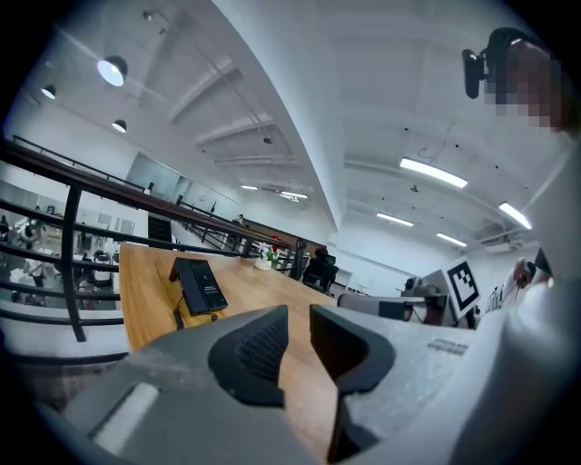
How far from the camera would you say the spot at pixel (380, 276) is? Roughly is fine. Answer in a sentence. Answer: The camera is 443 centimeters from the spot at pixel (380, 276).
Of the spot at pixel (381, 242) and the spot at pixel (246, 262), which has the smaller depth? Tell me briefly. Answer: The spot at pixel (246, 262).
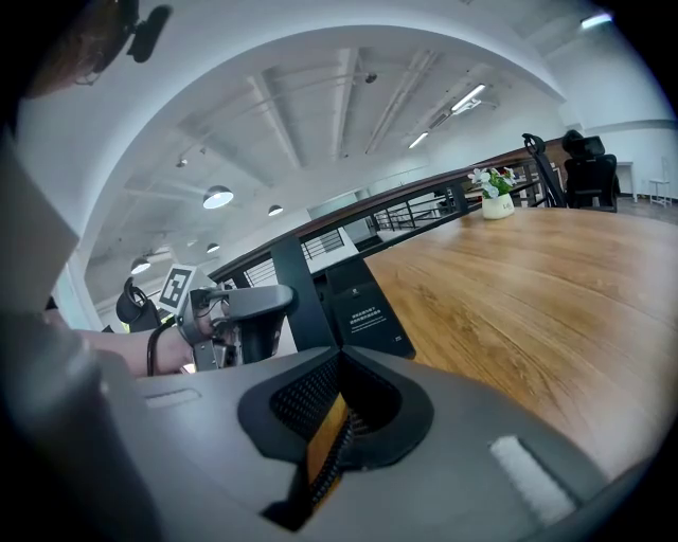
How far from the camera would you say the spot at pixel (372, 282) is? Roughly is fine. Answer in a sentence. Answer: The camera is 23 centimeters from the spot at pixel (372, 282).
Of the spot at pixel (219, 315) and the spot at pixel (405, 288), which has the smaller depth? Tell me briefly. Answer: The spot at pixel (219, 315).
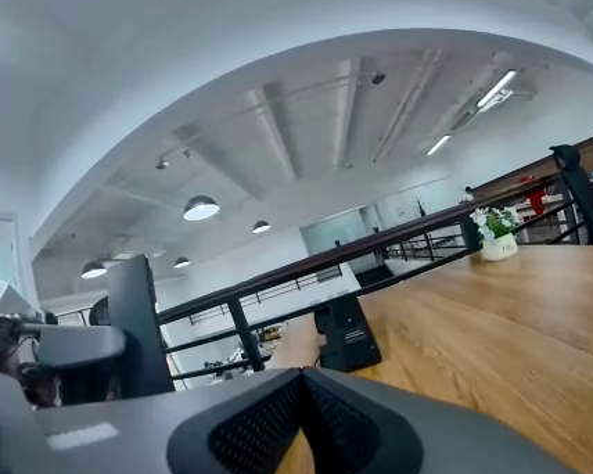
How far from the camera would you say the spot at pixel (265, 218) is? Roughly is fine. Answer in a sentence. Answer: The camera is 598 centimeters from the spot at pixel (265, 218).
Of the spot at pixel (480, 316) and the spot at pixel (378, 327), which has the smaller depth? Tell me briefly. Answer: The spot at pixel (480, 316).
